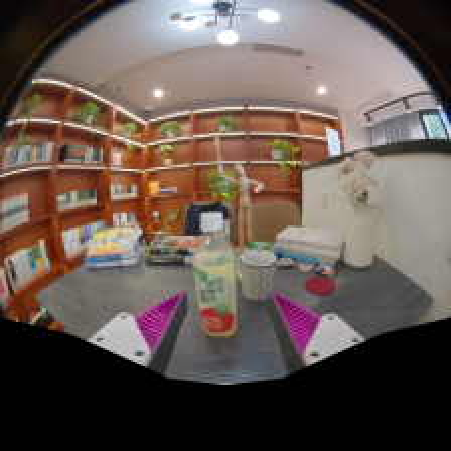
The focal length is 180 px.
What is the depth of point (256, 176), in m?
2.507
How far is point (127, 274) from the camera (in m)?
0.490
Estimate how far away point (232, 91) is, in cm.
194.8
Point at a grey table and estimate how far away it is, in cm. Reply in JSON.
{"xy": [121, 292], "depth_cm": 38.4}
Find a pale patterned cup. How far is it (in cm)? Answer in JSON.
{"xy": [258, 274], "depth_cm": 35.0}
